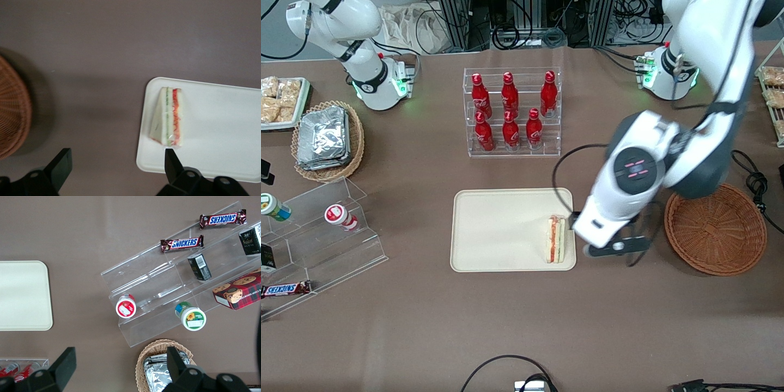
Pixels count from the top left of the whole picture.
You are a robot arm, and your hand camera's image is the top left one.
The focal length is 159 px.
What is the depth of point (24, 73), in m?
0.398
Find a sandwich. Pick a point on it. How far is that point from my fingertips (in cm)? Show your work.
Where the fingertips would meet: pixel (120, 150), depth: about 16.3 cm
Sandwich: pixel (169, 116), depth: about 35.6 cm
Ahead = object depth - fingertip depth = 35.6 - 16.3 = 19.3 cm
Right of the fingertips: about 9.8 cm
Down from the fingertips: about -1.5 cm
Straight-line distance = sqrt(ahead^2 + right^2 + down^2) = sqrt(19.3^2 + 9.8^2 + (-1.5)^2) = 21.7 cm
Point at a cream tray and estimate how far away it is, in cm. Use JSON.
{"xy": [220, 134], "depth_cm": 42.5}
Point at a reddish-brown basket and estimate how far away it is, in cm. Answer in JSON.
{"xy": [12, 114], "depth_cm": 40.6}
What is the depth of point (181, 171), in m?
0.113
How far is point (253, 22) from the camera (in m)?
0.368
